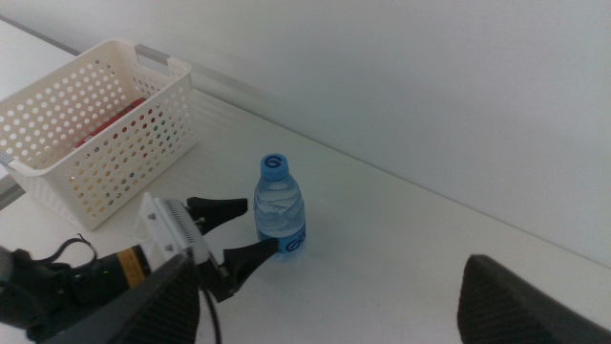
proximity winner the surface at [353, 163] vs the surface at [440, 57]: surface at [440, 57]
the surface at [453, 208] depth (from camera) (meters): 0.652
the surface at [544, 126]/the surface at [160, 228] farther from lens: surface at [544, 126]
the surface at [544, 126] → the surface at [351, 28] length (meters): 0.266
the surface at [351, 28] depth (meters): 0.572
the surface at [429, 290] distance to camera (meters): 0.557
